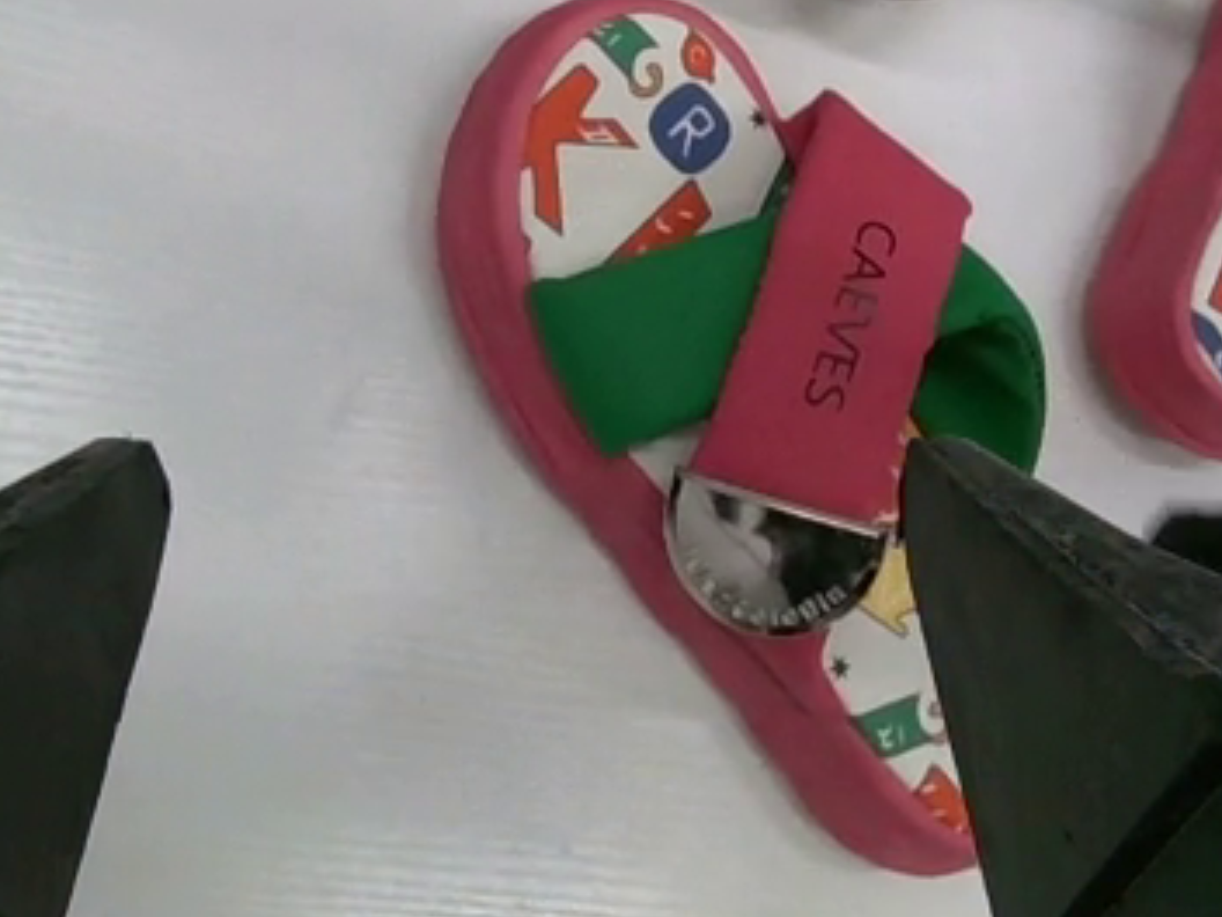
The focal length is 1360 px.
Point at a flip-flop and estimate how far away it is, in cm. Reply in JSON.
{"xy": [716, 335], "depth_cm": 32.2}
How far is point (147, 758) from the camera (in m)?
0.31
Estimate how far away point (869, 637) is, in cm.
35.0
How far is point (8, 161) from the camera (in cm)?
31.9
